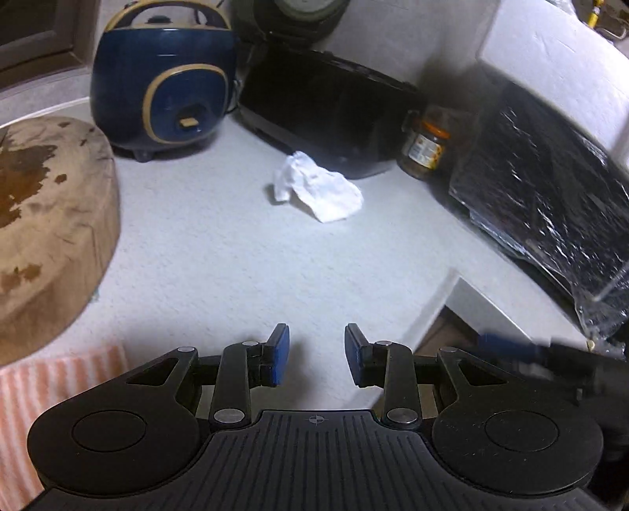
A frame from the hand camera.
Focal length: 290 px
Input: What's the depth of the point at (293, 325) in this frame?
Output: approx. 240 mm
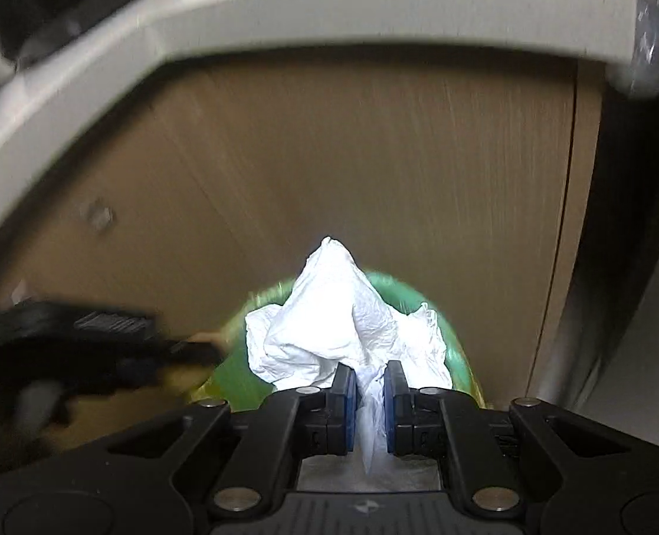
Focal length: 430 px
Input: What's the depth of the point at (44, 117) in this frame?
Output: approx. 320 mm
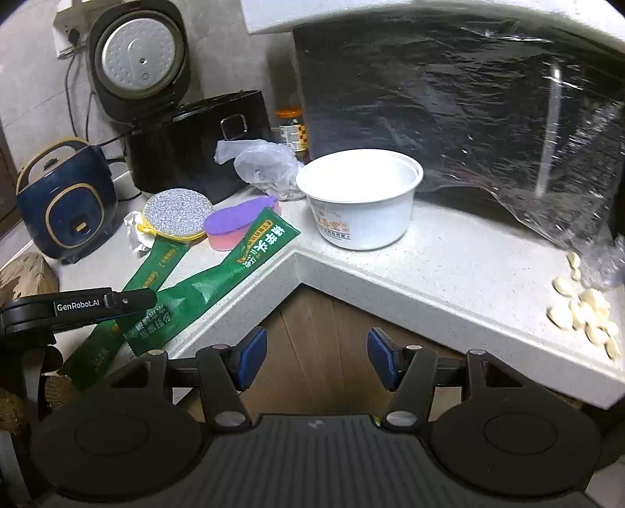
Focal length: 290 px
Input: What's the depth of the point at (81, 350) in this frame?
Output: approx. 233 mm
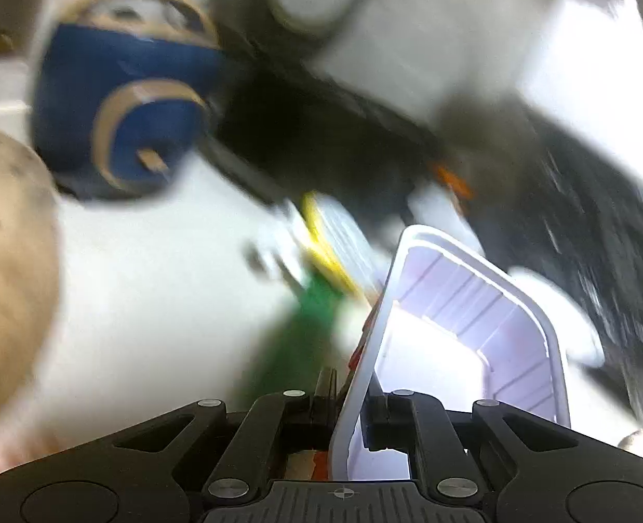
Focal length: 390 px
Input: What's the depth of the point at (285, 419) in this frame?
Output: approx. 92 mm
